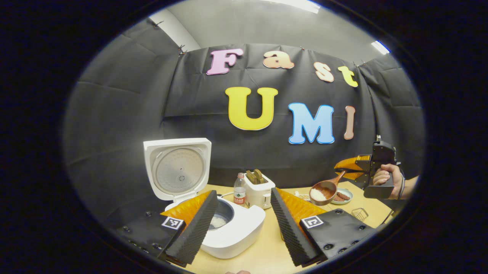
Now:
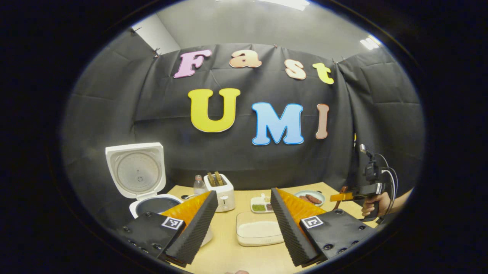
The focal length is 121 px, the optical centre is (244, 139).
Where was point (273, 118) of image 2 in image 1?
[308, 118]
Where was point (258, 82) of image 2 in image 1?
[292, 83]
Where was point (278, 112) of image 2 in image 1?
[312, 113]
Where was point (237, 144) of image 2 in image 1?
[274, 142]
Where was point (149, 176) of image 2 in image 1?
[191, 174]
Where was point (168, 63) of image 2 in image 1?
[198, 60]
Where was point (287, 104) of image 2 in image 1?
[320, 105]
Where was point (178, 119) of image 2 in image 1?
[214, 116]
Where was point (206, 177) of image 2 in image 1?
[244, 175]
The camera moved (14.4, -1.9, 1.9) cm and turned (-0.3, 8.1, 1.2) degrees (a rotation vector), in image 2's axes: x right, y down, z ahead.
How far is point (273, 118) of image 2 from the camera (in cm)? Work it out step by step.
Same point in image 1: (308, 118)
Lens distortion: too large to triangulate
Depth by eye: about 82.9 cm
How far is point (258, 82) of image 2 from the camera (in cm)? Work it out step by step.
Same point in image 1: (292, 83)
Lens distortion: too large to triangulate
Depth by eye: about 80.7 cm
